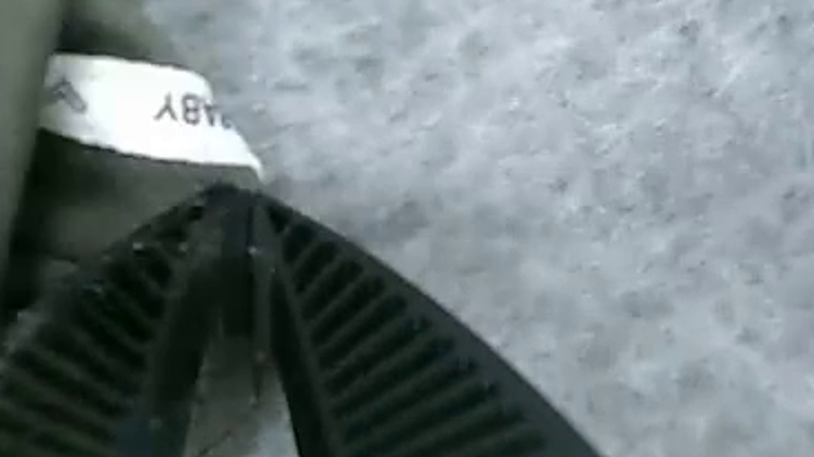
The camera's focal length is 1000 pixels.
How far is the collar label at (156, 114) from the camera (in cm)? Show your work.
Real size ≈ 1.1 cm
Edges: (148, 157), (166, 65)
Size in pixels = √((166 − 148)² + (157 − 65)²) = 94 px
Depth = focal length × real size ÷ size in pixels = 1000 × 1.1 ÷ 94 = 11.7 cm
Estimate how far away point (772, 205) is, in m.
0.133
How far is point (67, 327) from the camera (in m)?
0.103
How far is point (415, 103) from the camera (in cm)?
12.3
